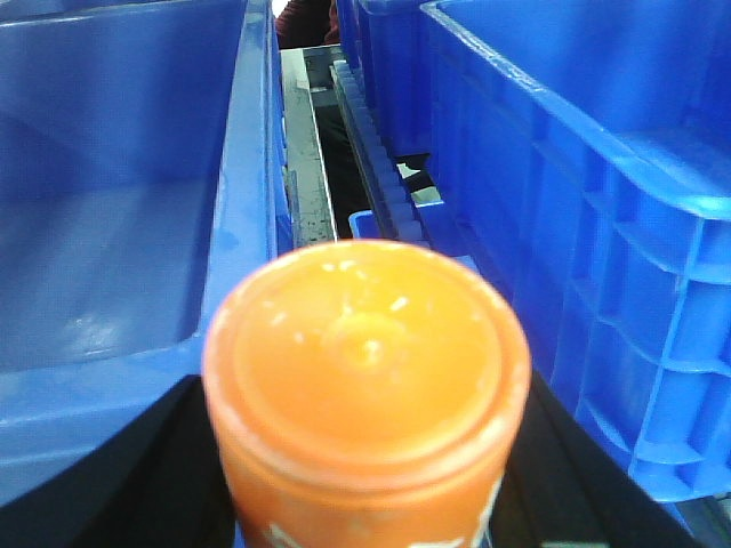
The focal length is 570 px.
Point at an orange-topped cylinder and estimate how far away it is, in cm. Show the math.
Pixel: (366, 355)
Edges: (205, 393), (528, 393)
Apparent span = 528 - 205 = 323 px
Real span ≈ 4.6 cm
Distance from the camera = focal length × real span / apparent span = 570 × 4.6 / 323 = 8.1 cm
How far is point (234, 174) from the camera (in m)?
0.202
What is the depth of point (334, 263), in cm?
9.3
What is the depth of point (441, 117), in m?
0.512
